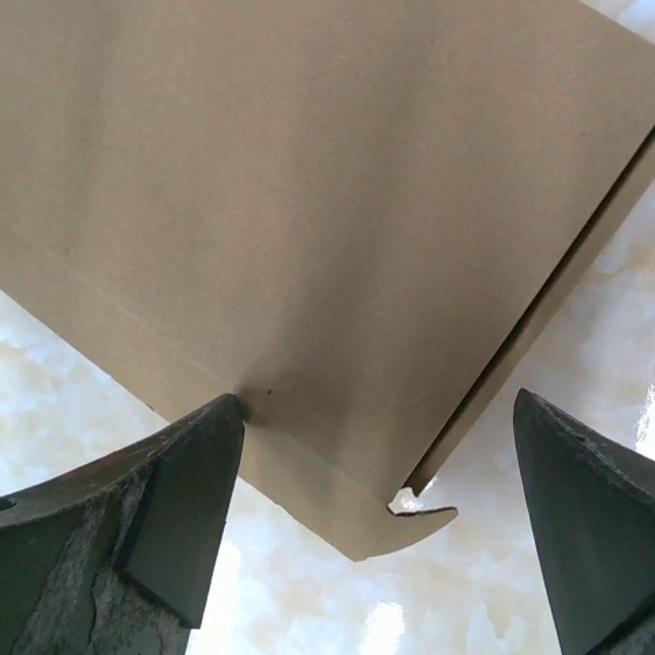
Prompt: Is the gripper more to the left than the cardboard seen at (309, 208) is? Return a boolean.
Response: false

Prompt: Robot self-check: advance 2.1 centimeters in gripper direction; still short of the cardboard? Return a boolean.
Response: true

